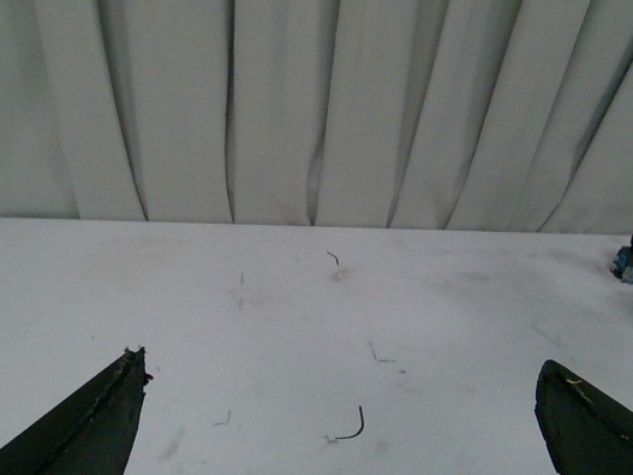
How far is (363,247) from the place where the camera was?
65.5 cm

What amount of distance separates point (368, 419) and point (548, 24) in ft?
1.497

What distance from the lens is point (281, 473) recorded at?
34.9 cm

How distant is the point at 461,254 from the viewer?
0.657m

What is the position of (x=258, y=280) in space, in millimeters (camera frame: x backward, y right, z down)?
(-570, -69, 52)

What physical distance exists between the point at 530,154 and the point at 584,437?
1.968ft

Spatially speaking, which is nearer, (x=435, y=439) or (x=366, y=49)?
(x=435, y=439)

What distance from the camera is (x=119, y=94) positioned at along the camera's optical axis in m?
0.571

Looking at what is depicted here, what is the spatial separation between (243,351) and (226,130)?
28.7 cm

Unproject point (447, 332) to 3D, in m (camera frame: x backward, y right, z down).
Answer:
(-0.510, 0.138, 0.100)

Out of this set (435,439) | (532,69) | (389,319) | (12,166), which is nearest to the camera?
(435,439)

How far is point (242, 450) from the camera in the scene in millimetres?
363

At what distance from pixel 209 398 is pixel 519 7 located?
0.525 meters

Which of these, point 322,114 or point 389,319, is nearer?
point 389,319

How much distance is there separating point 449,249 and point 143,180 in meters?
0.426

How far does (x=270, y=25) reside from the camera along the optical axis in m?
0.523

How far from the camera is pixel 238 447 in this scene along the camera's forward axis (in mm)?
365

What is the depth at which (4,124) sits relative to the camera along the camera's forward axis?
0.582 meters

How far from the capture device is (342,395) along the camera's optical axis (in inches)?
16.60

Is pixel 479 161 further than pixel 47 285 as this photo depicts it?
Yes

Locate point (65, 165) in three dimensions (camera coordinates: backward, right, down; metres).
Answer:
(-0.622, -0.334, -0.096)

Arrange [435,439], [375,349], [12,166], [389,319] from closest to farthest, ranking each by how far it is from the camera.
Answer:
1. [435,439]
2. [375,349]
3. [389,319]
4. [12,166]

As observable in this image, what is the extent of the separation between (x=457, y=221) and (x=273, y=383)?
39.7 centimetres
